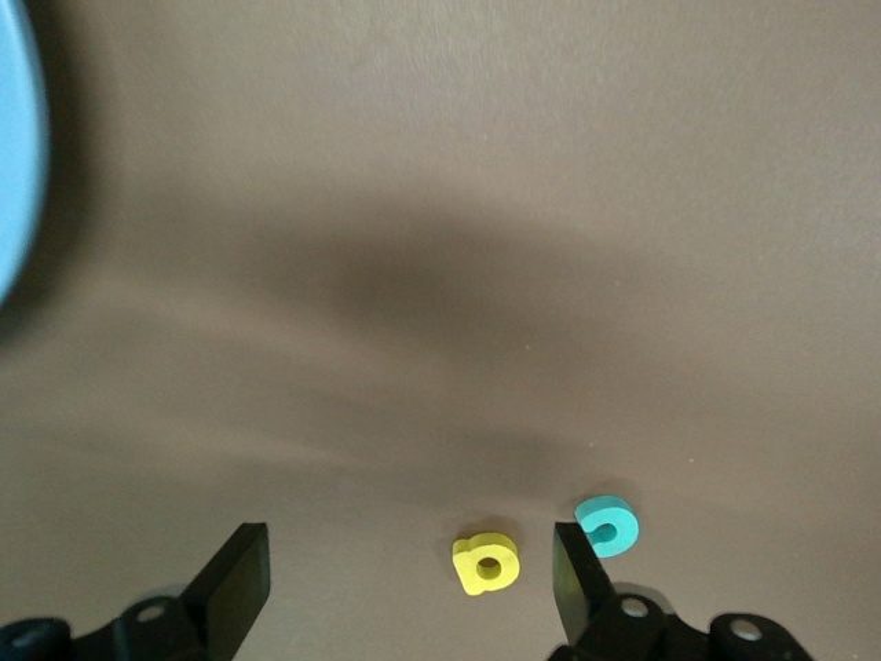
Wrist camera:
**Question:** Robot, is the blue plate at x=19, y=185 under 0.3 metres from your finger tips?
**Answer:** yep

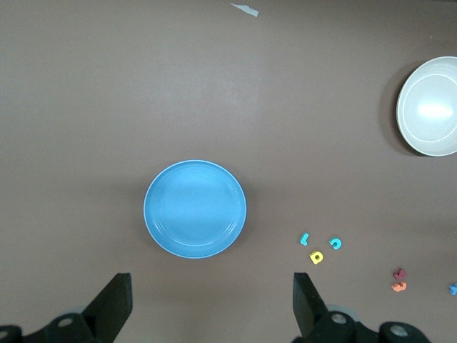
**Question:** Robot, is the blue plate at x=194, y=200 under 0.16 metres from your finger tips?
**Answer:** nope

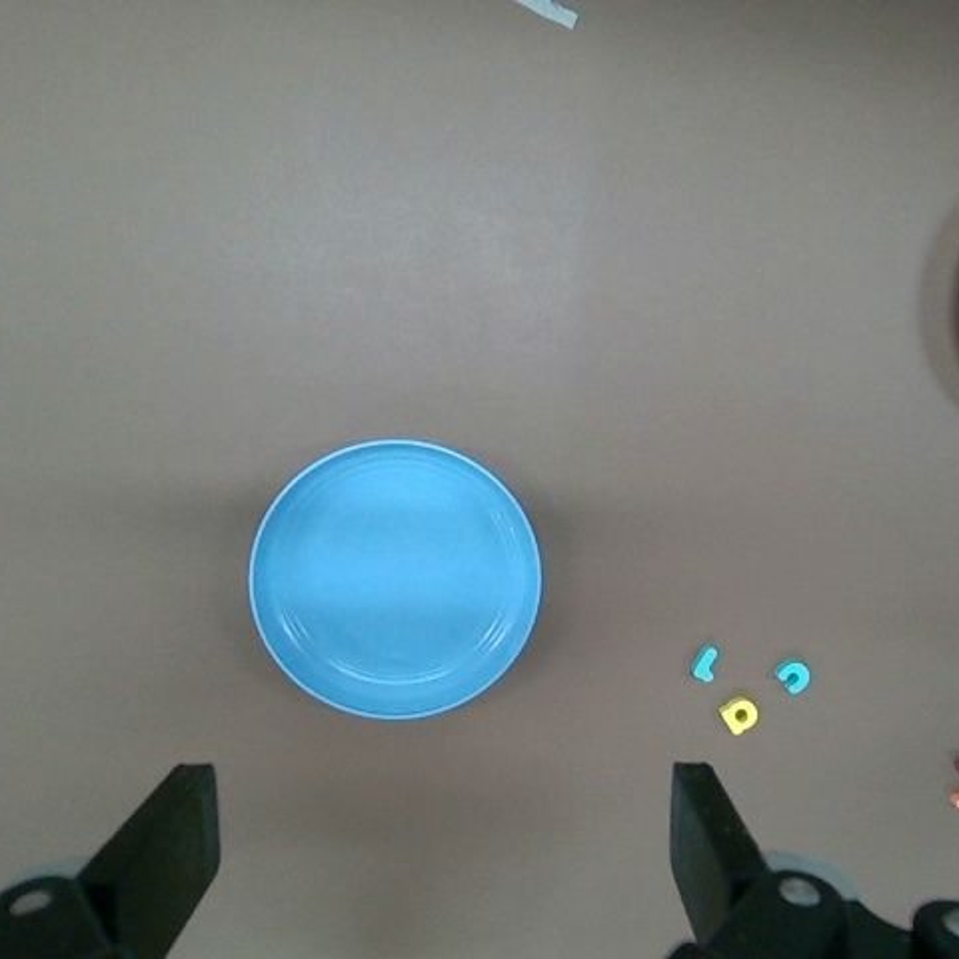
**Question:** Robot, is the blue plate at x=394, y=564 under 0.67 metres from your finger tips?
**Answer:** yep

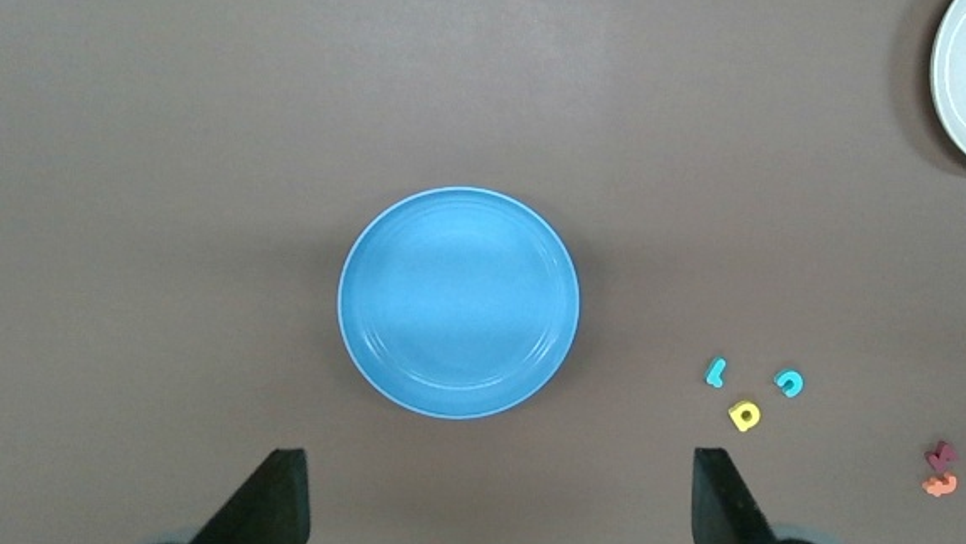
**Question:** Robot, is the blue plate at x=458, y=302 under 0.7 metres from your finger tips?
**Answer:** yep

